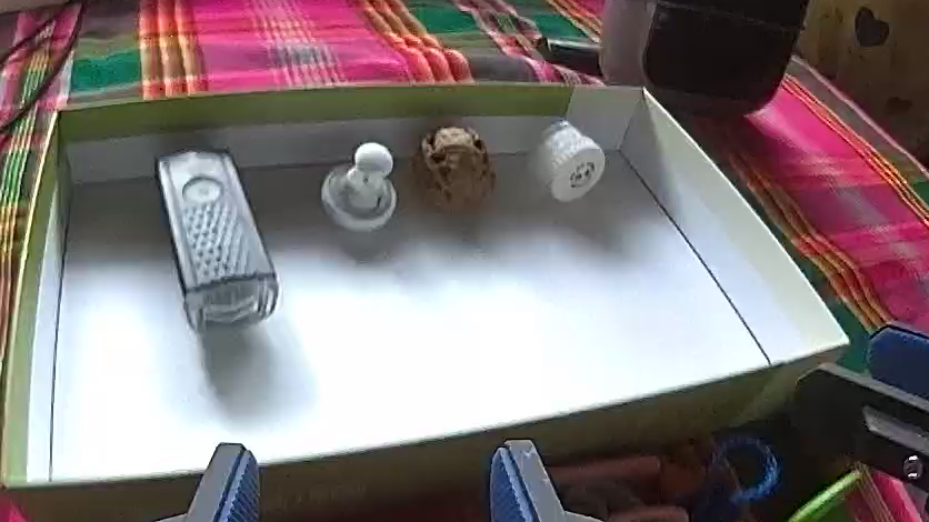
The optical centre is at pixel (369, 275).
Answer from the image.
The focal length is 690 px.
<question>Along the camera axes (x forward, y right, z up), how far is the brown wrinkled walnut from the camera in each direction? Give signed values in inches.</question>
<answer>[9.3, 1.2, 1.5]</answer>
